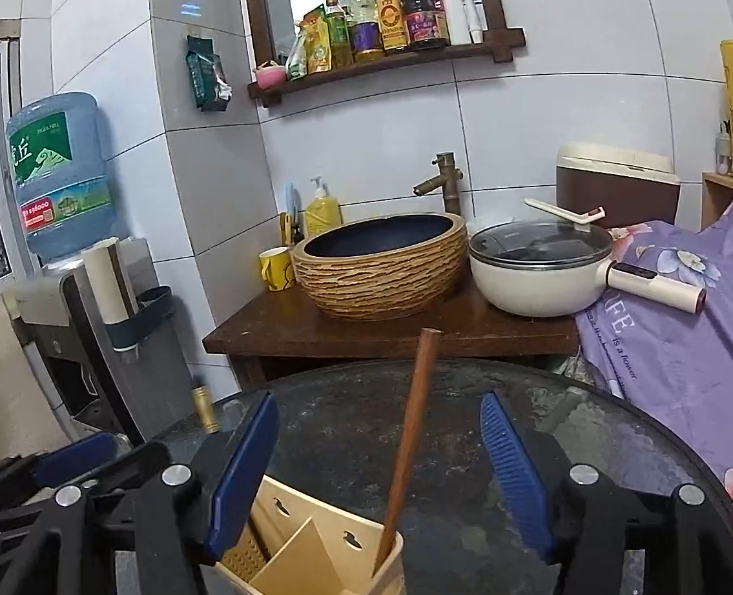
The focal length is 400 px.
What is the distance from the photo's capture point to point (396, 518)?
0.578 ft

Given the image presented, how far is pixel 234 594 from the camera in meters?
0.287

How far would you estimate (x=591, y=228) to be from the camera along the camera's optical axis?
2.187ft

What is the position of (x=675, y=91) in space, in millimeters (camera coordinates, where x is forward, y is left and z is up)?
(716, -830, 556)

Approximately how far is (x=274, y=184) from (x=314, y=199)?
0.146m

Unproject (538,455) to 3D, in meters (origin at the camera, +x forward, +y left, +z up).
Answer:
(0.088, -0.043, -0.040)

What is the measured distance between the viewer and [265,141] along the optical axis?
1136 millimetres

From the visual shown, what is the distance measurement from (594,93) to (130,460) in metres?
1.136

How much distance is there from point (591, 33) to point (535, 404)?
0.940 metres

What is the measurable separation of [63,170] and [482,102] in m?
1.046

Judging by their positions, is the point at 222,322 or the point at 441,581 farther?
the point at 222,322

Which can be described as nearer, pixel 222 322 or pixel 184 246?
pixel 184 246

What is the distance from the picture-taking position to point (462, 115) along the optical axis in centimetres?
94.8

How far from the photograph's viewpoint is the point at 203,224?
35.57 inches

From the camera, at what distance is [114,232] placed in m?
0.871

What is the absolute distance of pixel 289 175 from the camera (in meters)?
1.160

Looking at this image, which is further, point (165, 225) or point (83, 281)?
point (165, 225)
